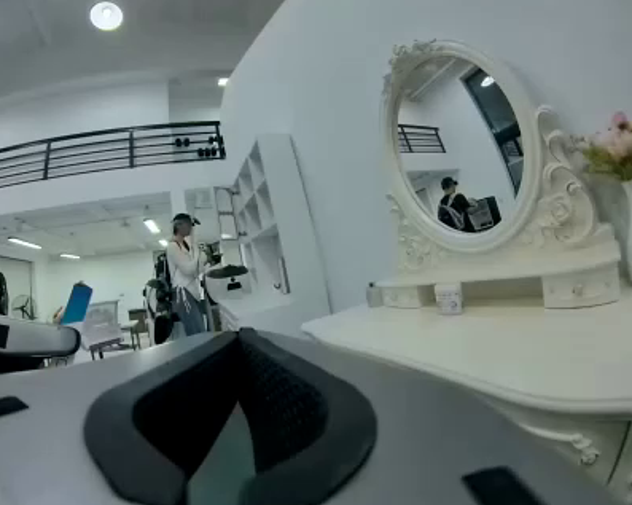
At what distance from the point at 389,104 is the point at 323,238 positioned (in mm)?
845

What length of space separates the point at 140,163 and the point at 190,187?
94.3 cm

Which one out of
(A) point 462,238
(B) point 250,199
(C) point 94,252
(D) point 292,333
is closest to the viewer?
(A) point 462,238

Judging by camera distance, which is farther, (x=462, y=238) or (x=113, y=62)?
(x=113, y=62)

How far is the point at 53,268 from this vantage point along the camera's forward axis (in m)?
3.561

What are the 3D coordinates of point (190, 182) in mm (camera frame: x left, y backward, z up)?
(1774, -3017, 990)

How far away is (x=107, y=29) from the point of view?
1994 mm

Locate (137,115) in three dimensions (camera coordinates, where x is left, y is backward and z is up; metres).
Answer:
(2.955, -2.918, 2.335)

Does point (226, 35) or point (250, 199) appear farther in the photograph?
point (226, 35)

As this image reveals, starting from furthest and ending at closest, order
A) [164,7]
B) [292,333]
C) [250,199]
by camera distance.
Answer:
[164,7] > [250,199] > [292,333]

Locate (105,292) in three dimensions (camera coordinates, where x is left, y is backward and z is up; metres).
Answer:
(4.384, -3.935, -1.069)

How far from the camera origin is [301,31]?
114.3 cm

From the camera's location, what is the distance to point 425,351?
500 millimetres

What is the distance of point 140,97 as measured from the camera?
9.679 feet

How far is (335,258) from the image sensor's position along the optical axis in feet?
4.682

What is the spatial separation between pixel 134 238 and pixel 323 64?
4738 mm

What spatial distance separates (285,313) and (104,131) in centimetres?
401.7

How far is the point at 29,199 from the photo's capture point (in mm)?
1878

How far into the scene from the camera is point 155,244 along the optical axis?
4.260 metres

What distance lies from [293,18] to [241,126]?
1.506 meters

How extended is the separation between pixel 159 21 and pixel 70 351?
17.563 feet

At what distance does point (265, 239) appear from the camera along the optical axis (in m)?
2.043

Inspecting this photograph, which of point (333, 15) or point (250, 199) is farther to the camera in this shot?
point (250, 199)
